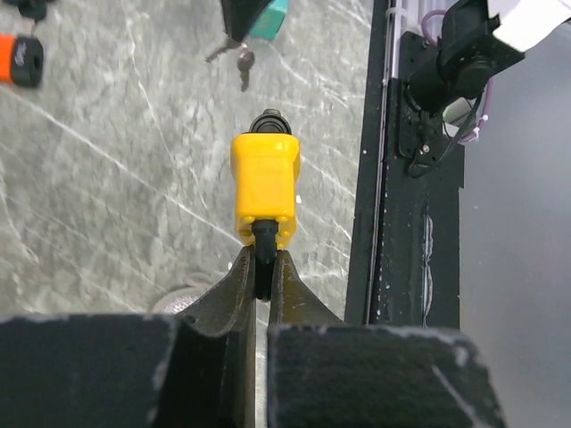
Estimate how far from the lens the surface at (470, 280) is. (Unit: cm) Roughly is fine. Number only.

45

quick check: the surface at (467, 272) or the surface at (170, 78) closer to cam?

surface at (170, 78)

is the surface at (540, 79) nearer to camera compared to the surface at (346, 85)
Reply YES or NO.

NO

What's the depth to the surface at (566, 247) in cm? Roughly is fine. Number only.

52

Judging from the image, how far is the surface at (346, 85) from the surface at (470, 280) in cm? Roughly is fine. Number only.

30

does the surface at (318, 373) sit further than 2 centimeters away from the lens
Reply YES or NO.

YES

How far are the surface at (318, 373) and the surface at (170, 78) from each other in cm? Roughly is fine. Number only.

40

